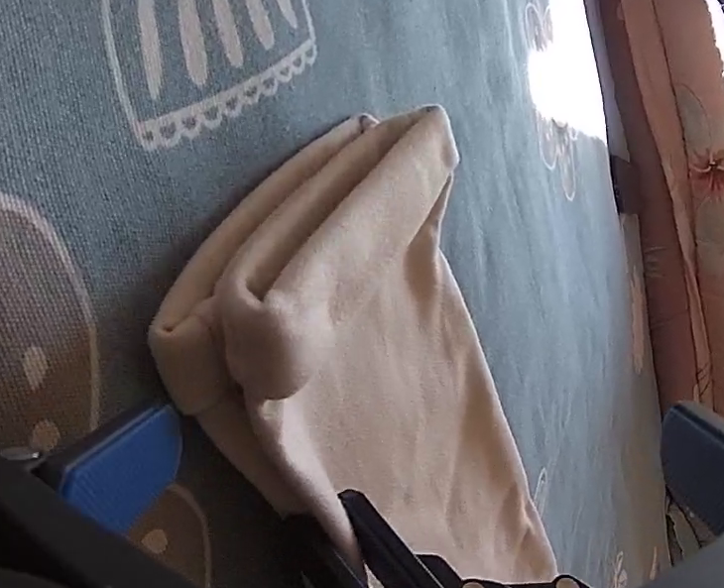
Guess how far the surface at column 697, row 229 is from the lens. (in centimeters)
roughly 106.1 centimeters
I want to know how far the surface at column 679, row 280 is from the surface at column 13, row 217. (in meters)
roughly 1.128 meters
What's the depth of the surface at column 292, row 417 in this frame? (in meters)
roughly 0.183 meters
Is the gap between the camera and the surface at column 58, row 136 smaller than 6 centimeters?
no
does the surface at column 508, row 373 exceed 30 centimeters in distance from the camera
yes
